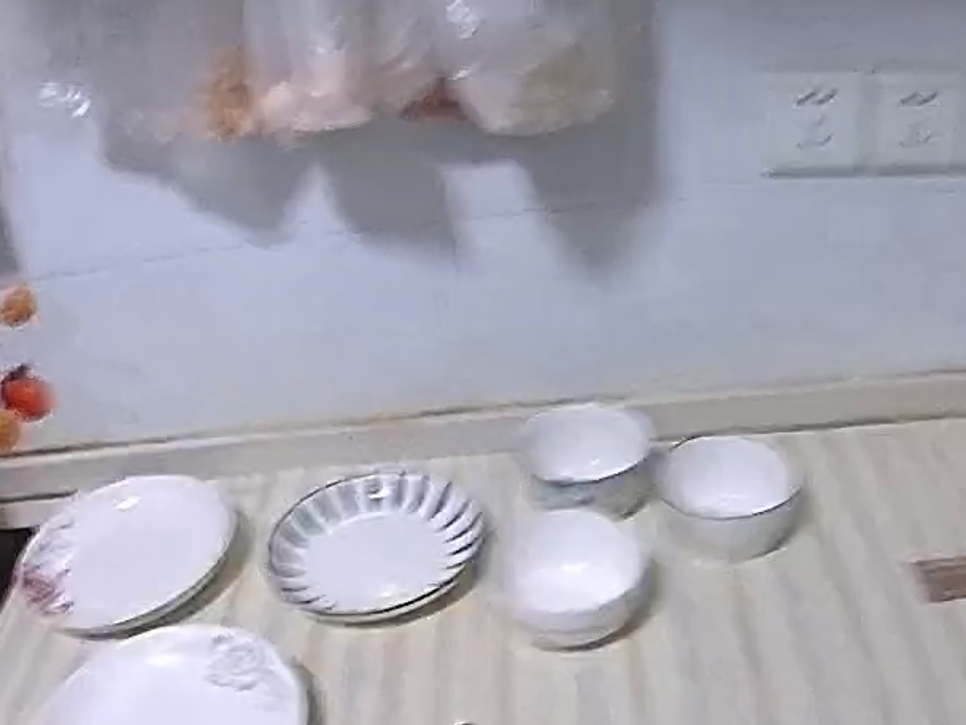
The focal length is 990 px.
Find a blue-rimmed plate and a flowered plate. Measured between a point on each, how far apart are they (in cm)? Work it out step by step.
Blue-rimmed plate: at (375, 542), depth ≈ 81.1 cm
Flowered plate: at (134, 550), depth ≈ 83.1 cm
Difference across the image ≈ 22.1 cm
Depth difference = 83.1 - 81.1 = 2.0 cm
Straight-line distance = √(difference across the image² + depth difference²) = √(22.1² + 2.0²) = 22.2 cm
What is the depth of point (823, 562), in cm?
73.8
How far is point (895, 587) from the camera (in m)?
0.706
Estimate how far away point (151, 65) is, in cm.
61.7
